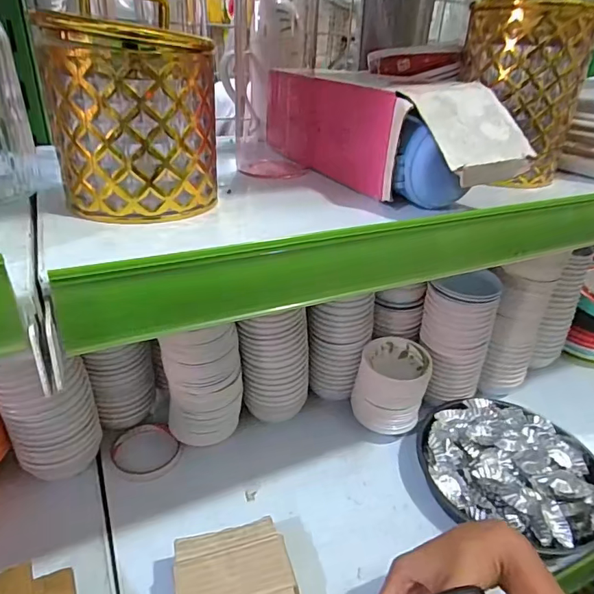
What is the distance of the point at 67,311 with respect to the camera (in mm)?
226

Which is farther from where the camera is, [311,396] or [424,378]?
[311,396]

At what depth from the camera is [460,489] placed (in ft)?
1.735

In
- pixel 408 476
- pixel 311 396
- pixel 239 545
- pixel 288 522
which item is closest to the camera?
pixel 239 545

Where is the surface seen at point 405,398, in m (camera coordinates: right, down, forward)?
(0.138, 0.128, 0.588)

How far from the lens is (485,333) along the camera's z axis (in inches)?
23.90

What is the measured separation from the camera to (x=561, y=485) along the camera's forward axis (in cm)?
51.5

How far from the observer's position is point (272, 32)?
0.464m

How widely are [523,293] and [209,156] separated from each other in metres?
0.468

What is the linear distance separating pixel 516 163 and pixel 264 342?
338 mm

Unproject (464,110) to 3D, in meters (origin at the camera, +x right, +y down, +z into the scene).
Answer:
(0.109, -0.122, 0.303)

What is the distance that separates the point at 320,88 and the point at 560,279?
442mm

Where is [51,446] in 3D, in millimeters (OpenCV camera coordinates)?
(-257, 157, 486)

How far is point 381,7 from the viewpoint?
49.0cm

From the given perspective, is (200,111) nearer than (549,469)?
Yes

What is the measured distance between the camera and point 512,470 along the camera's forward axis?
0.535 meters

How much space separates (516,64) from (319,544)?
19.06 inches

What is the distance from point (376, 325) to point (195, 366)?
25.1 cm

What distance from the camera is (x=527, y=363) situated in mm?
678

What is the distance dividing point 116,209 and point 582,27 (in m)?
0.362

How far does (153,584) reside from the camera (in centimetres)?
44.4

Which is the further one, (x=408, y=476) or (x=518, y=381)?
(x=518, y=381)

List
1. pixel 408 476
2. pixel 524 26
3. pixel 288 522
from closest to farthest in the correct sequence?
pixel 524 26 < pixel 288 522 < pixel 408 476
